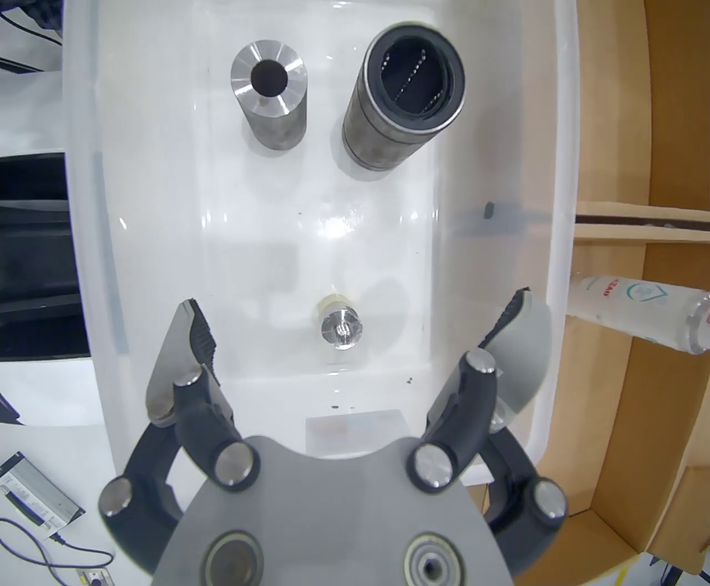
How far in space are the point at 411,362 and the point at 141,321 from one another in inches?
8.14

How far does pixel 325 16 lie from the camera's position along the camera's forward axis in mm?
171

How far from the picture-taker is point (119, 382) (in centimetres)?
9.6

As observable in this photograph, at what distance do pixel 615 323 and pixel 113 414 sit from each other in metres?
0.298

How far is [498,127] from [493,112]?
1.1 centimetres

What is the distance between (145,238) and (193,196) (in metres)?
0.043

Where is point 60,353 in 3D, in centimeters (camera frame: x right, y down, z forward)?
(-45.1, 11.5, 39.0)

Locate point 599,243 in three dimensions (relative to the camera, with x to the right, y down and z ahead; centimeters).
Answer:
(22.6, -3.4, 22.2)

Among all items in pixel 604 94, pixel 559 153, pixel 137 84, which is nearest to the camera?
pixel 559 153

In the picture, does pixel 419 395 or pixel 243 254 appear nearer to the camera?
pixel 243 254

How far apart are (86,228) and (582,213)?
0.236 meters

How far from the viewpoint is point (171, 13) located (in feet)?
0.515

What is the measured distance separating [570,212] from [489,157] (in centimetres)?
5.9

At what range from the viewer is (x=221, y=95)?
0.564 ft

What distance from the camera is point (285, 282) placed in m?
0.197

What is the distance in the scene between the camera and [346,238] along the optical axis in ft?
0.645

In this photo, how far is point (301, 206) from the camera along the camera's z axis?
19.0 centimetres

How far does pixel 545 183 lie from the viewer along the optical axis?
0.113 meters

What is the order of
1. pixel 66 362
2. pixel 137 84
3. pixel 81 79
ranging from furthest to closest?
pixel 66 362 → pixel 137 84 → pixel 81 79

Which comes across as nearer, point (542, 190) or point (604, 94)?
point (542, 190)

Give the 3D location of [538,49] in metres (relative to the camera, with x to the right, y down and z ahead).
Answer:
(0.087, -0.104, 0.108)

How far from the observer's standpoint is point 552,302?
4.51 inches

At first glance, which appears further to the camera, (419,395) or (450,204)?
(419,395)
